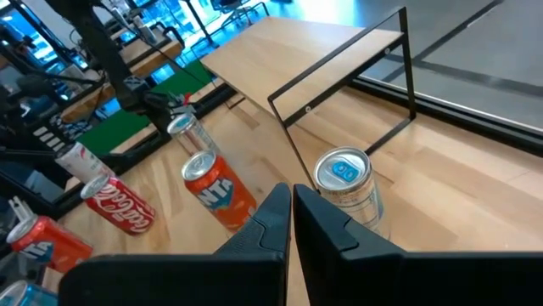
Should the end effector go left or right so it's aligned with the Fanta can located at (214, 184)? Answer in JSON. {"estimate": "left"}
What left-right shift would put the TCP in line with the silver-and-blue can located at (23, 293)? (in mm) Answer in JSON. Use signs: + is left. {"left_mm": 301}
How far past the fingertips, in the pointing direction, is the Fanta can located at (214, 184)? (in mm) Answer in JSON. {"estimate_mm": 227}
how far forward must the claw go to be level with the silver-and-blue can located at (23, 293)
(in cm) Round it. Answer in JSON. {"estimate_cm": 15}
